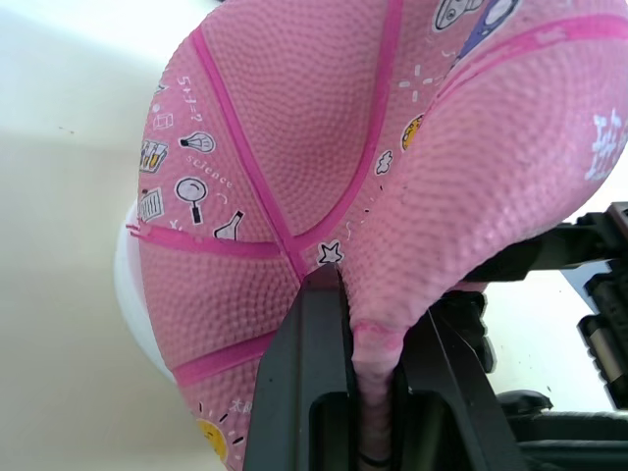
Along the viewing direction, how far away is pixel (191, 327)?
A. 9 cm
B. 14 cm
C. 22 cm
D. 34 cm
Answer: A.
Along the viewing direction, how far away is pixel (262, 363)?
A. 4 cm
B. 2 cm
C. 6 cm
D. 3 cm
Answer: C.
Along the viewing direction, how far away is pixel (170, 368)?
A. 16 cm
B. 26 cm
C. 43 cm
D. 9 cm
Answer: D.
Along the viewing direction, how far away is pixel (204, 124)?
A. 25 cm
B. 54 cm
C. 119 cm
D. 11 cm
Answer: D.
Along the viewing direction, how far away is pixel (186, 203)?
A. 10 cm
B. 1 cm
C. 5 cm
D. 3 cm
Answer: A.
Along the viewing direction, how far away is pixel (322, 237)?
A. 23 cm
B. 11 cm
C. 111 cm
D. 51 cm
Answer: B.
